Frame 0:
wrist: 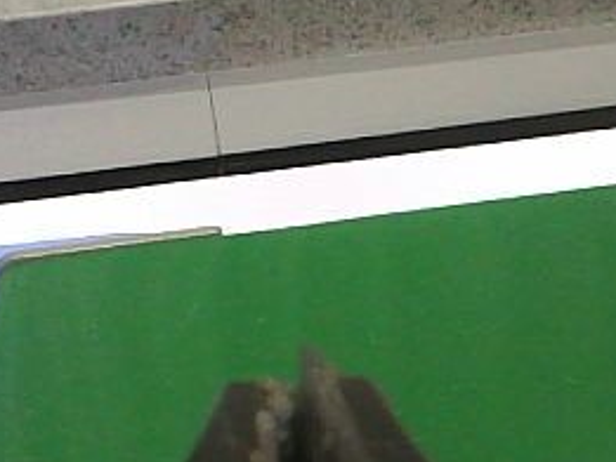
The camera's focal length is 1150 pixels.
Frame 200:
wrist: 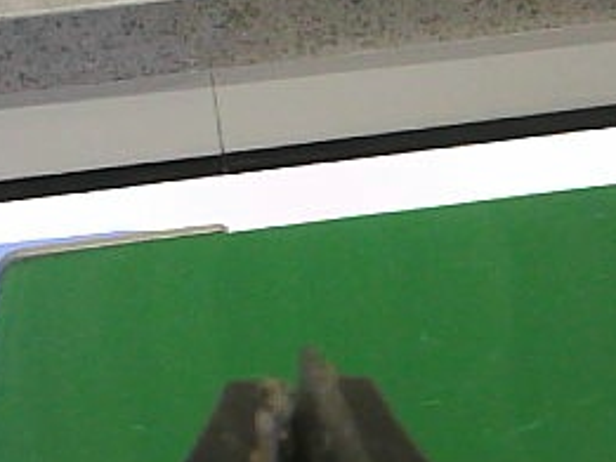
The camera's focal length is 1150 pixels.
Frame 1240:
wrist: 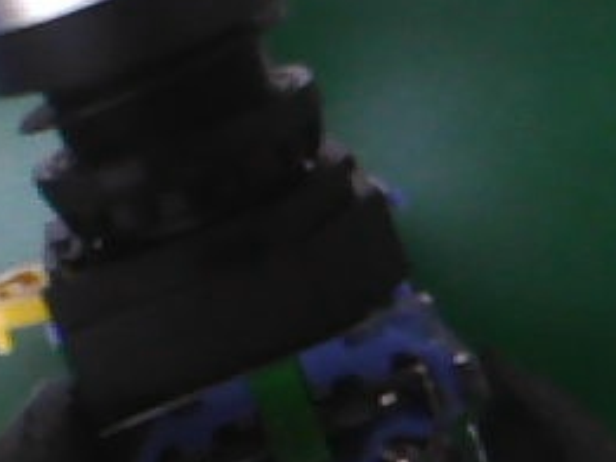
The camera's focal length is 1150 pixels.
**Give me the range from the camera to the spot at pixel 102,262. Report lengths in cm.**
11.1 cm.

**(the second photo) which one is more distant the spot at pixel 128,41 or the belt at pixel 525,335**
The spot at pixel 128,41.

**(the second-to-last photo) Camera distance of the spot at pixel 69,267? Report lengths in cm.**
38.0 cm.

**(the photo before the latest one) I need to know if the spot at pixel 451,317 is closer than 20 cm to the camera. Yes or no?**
No.

